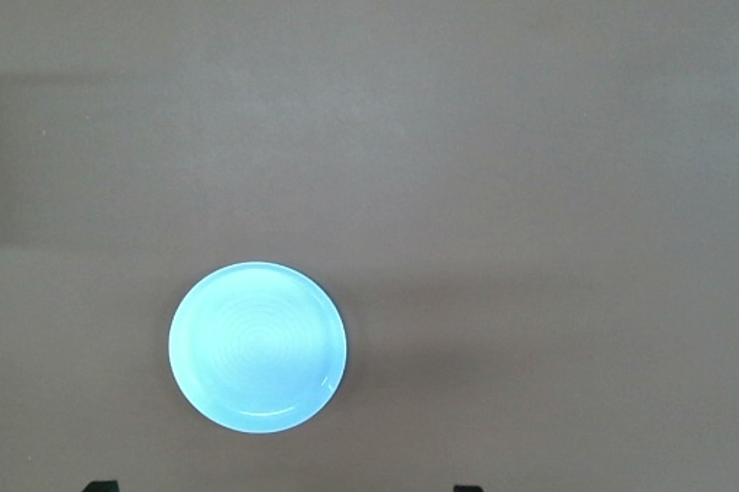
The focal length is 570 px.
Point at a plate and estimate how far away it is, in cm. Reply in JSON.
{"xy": [259, 351], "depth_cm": 60.5}
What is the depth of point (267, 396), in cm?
61.3
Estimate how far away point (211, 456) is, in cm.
62.9
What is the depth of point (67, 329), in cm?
60.0
